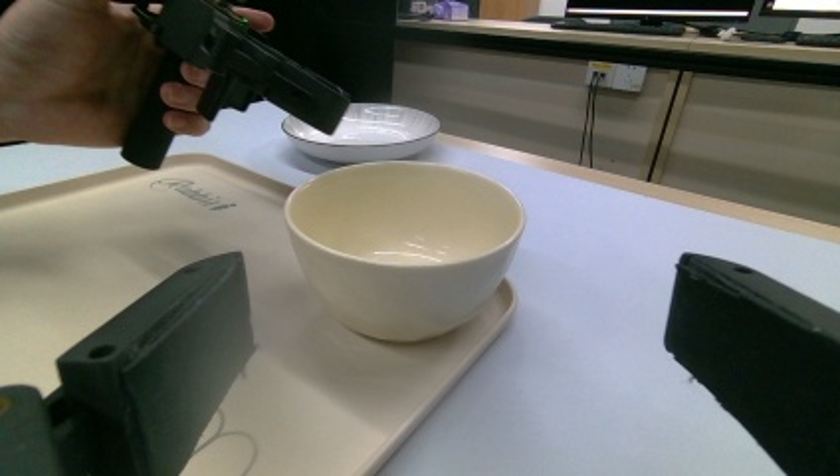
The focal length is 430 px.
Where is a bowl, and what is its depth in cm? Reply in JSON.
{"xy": [405, 242], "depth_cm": 29.4}
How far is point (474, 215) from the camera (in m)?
0.26
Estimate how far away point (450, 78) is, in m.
1.73
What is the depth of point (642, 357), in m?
0.22
